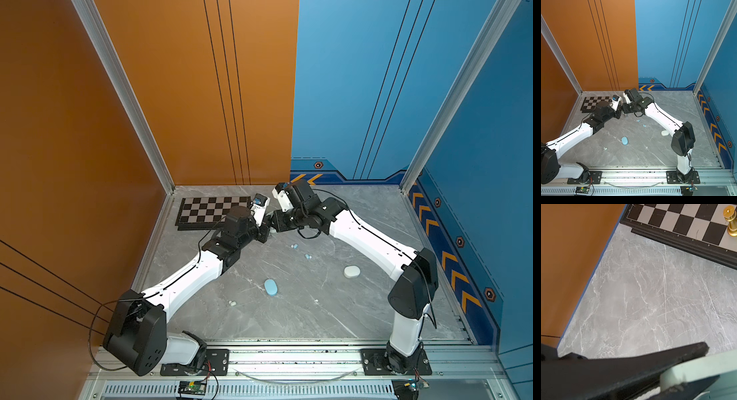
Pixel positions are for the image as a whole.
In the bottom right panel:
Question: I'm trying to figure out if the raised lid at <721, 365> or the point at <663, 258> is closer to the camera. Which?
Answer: the raised lid at <721, 365>

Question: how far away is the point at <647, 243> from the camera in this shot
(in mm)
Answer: 472 mm

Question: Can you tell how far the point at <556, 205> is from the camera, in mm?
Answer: 538 mm

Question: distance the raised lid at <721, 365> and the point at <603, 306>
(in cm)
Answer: 46.0 cm

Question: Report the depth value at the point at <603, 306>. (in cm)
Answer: 51.9 cm

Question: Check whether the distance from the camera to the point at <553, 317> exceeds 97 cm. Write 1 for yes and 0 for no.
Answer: 0

